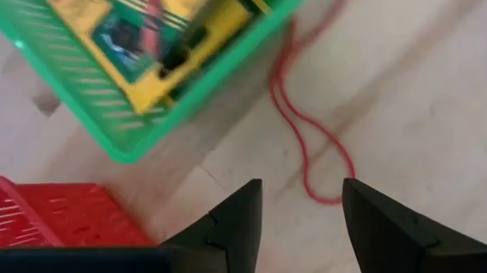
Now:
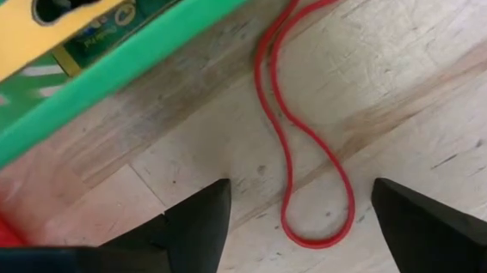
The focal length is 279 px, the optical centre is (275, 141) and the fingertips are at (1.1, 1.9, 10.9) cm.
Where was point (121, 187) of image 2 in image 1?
[196, 182]
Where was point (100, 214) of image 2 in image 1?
[183, 205]
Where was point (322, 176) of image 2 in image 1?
[326, 152]
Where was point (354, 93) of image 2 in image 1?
[336, 92]
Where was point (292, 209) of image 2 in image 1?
[311, 179]
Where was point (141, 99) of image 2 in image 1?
[204, 121]
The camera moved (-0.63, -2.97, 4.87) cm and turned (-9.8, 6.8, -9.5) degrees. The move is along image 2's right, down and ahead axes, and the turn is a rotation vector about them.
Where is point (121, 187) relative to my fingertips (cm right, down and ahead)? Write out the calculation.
Match in image 1: (196, 182)
Lens distortion: small
With the camera's turn undone = (196, 182) rotated by (9.8, -6.8, 9.5) degrees = (158, 118)
Disparity in y = 118 - 187 = -69 px
Pixels from centre = 118 - 141 = -23 px
Depth = (focal length * move down - pixels from centre * move ahead) / disparity = (279 * (-2.97) - (-23) * 4.87) / (-69) = (-828.63 - (-112.01)) / (-69) = -716.62 / (-69) = 10.4 cm
Right of the camera = (x - centre x) * depth / focal length = (121 - 275) * 10.4 / 279 = -5.7 cm
Down from the camera = (y - centre y) * depth / focal length = (187 - 141) * 10.4 / 279 = 1.7 cm
Offset = (right, down, depth) - fingertips = (-5.7, 1.7, 10.4) - (1.1, 1.9, 10.9) = (-6.8, -0.2, -0.5) cm
Between the fingers? no
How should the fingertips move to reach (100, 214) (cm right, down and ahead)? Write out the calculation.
Match in image 1: (183, 205)
Lens distortion: small
With the camera's turn undone = (183, 205) rotated by (9.8, -6.8, 9.5) degrees = (141, 139)
Disparity in y = 139 - 214 = -75 px
Pixels from centre = 139 - 141 = -2 px
Depth = (focal length * move down - pixels from centre * move ahead) / disparity = (279 * (-2.97) - (-2) * 4.87) / (-75) = (-828.63 - (-9.74)) / (-75) = -818.89 / (-75) = 10.9 cm
Right of the camera = (x - centre x) * depth / focal length = (100 - 275) * 10.9 / 279 = -6.8 cm
Down from the camera = (y - centre y) * depth / focal length = (214 - 141) * 10.9 / 279 = 2.9 cm
Offset = (right, down, depth) - fingertips = (-6.8, 2.9, 10.9) - (1.1, 1.9, 10.9) = (-7.9, 1.0, 0.0) cm
Between the fingers? no
